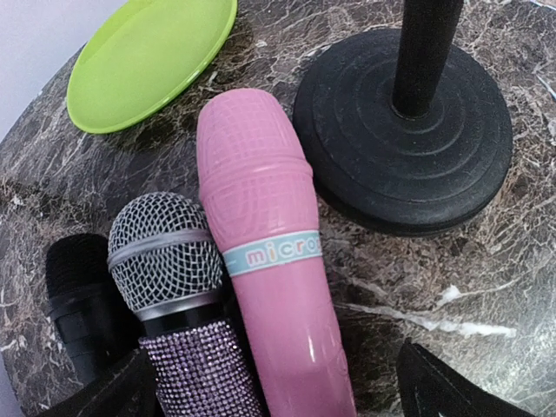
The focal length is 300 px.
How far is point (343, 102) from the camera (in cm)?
12.4
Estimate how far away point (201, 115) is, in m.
0.116
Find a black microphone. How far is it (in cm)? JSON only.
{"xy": [99, 330], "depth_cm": 10.1}
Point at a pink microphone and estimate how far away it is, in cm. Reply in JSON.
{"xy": [255, 174], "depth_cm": 9.7}
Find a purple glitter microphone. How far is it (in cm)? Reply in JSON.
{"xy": [165, 262], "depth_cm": 9.9}
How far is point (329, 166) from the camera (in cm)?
12.2
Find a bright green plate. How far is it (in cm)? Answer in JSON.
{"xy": [149, 51], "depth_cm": 18.6}
